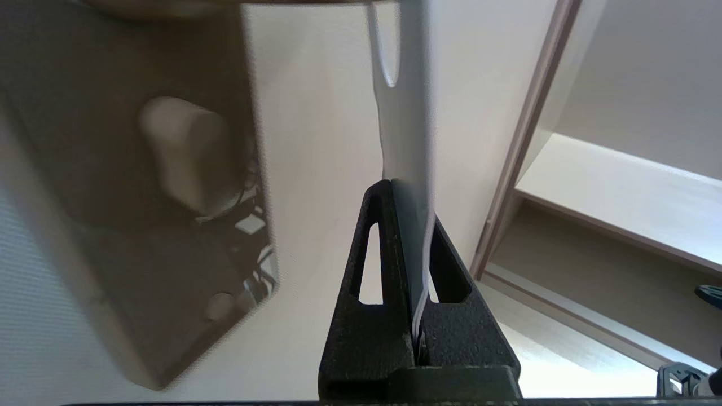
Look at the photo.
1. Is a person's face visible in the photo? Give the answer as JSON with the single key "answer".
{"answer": "no"}
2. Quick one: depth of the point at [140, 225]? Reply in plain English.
I'd estimate 12.4 centimeters.
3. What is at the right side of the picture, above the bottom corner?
Pale shelves
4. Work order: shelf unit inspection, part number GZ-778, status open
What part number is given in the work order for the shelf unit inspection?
The part number is GZ-778.
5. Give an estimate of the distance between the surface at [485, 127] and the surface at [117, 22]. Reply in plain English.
It comes to 61.3 centimeters.
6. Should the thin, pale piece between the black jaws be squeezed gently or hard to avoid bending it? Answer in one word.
Gently
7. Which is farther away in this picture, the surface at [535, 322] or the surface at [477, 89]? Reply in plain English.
The surface at [535, 322] is further.
